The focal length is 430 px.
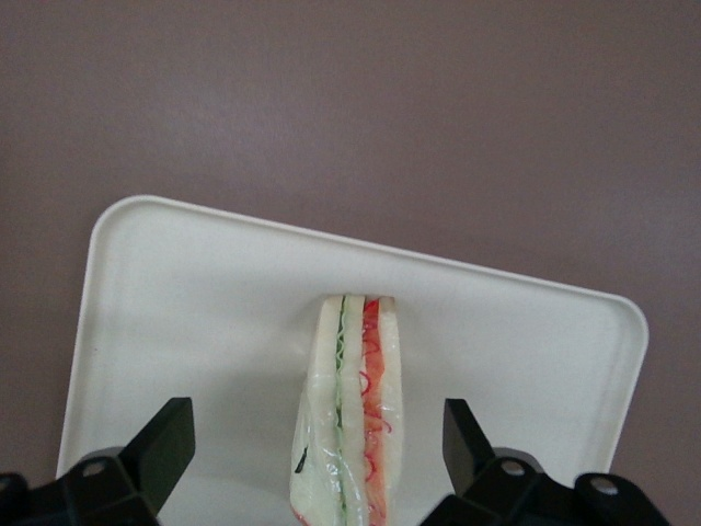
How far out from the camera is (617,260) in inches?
11.64

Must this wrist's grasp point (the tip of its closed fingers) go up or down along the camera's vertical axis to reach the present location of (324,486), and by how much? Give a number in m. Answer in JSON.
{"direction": "down", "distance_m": 0.057}

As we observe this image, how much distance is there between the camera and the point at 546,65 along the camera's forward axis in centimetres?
27.3

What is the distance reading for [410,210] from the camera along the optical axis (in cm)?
27.6

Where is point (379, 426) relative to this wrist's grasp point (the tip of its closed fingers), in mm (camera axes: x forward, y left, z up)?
(56, -26, -29)

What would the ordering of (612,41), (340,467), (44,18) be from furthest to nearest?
1. (612,41)
2. (44,18)
3. (340,467)

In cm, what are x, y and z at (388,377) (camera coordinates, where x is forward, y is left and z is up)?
(23.2, -1.9, -5.9)

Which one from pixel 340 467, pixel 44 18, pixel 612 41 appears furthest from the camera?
pixel 612 41

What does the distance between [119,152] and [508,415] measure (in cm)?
31.1

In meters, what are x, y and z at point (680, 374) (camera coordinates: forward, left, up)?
(0.313, -0.243, -0.078)

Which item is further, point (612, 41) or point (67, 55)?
point (612, 41)

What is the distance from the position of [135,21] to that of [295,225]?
15.0 centimetres

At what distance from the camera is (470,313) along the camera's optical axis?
0.289 m

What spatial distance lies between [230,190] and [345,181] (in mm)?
72

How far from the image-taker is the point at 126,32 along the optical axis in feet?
0.813

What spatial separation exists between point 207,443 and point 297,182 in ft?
0.599

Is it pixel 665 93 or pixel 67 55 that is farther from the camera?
pixel 665 93

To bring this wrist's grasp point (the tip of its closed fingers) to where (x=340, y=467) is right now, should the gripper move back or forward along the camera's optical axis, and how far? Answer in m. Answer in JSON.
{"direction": "forward", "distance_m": 0.048}

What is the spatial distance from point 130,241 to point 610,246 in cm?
31.8

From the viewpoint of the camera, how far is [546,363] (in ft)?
0.983

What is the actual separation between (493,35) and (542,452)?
0.289 meters

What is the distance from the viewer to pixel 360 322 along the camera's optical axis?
0.246 meters

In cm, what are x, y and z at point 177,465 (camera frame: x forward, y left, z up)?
(13.6, 5.7, -6.3)

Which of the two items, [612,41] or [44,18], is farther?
[612,41]

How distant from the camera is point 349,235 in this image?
27.5 centimetres

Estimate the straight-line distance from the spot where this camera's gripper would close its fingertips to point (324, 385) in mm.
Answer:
60

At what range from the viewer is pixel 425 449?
300 millimetres
